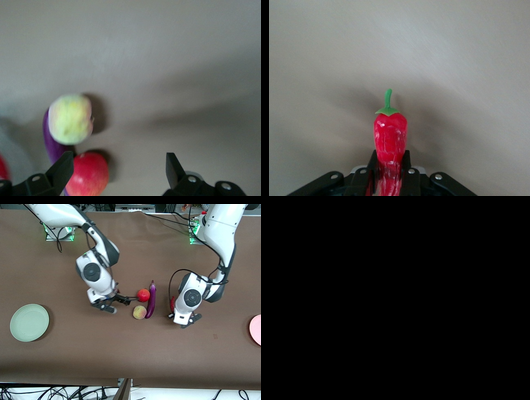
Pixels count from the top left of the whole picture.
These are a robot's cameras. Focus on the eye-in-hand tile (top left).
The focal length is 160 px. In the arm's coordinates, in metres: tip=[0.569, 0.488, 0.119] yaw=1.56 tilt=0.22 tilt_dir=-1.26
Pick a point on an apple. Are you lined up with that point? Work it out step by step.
Apple: pixel (88, 173)
Where the gripper would land: (139, 119)
Offset right in the picture ≈ -0.075 m
Offset up in the picture ≈ -0.077 m
Picture right, in the arm's axes = (cos(yaw), sin(yaw)) = (cos(1.56), sin(1.56)) = (0.011, 1.000)
Picture up, in the arm's axes = (-sin(yaw), cos(yaw)) = (-1.000, 0.011)
Move = offset right · picture right + offset up · picture up = -0.075 · (0.011, 1.000) + (-0.077) · (-1.000, 0.011) = (0.076, -0.076) m
Goal = tip + move = (0.569, 0.488) + (0.076, -0.076) = (0.645, 0.412) m
Distance to move = √(0.076² + (-0.076)²) = 0.107 m
Lined up (within 0.02 m)? 0.107 ≥ 0.02, so no
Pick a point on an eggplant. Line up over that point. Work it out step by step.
Eggplant: pixel (50, 143)
Where the gripper would land: (139, 119)
Offset right in the picture ≈ -0.155 m
Offset up in the picture ≈ -0.041 m
Picture right, in the arm's axes = (cos(yaw), sin(yaw)) = (cos(1.56), sin(1.56)) = (0.011, 1.000)
Picture up, in the arm's axes = (-sin(yaw), cos(yaw)) = (-1.000, 0.011)
Move = offset right · picture right + offset up · picture up = -0.155 · (0.011, 1.000) + (-0.041) · (-1.000, 0.011) = (0.039, -0.155) m
Goal = tip + move = (0.569, 0.488) + (0.039, -0.155) = (0.608, 0.333) m
Distance to move = √(0.039² + (-0.155)²) = 0.160 m
Already lined up (within 0.02 m)? 0.160 ≥ 0.02, so no
